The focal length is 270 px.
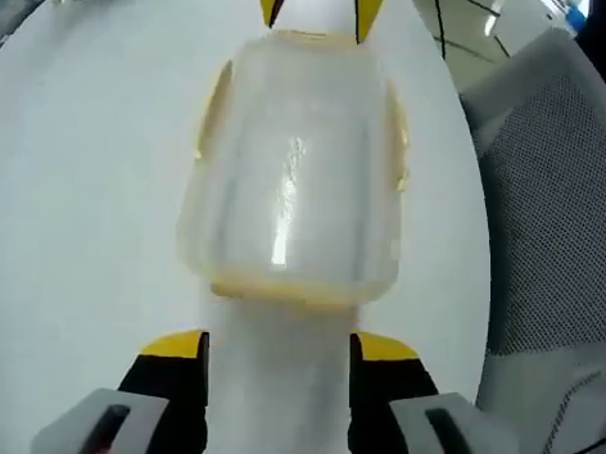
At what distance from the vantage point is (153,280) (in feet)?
0.587

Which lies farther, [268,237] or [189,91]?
[189,91]

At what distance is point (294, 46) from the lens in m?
0.256

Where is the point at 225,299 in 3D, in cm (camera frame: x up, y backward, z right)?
(-5.1, -18.1, -5.3)

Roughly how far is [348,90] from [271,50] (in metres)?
0.099

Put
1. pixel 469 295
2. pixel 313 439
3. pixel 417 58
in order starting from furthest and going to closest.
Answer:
pixel 417 58 → pixel 469 295 → pixel 313 439

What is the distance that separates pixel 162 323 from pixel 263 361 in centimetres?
7.8

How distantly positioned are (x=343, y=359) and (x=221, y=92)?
0.252 meters

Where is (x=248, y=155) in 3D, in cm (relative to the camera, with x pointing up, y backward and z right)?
(5.8, -21.3, -4.4)

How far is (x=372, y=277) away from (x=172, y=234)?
0.153 m

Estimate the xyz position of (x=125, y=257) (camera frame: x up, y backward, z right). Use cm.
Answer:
(-2.6, -18.1, -13.9)

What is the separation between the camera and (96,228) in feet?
0.604

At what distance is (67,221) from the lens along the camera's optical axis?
18.2cm

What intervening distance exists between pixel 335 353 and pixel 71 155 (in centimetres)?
31.0

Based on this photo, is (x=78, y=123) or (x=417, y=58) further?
(x=417, y=58)

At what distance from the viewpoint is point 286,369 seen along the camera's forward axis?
0.170 metres

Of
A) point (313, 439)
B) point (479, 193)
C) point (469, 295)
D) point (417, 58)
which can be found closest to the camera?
point (313, 439)

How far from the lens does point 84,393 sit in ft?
0.464

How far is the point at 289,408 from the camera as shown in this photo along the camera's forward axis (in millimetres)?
162

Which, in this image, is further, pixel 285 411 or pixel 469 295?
pixel 469 295

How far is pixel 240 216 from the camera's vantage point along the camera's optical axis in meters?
0.198

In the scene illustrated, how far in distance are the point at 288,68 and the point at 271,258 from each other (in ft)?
0.628

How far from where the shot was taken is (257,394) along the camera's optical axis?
163 mm
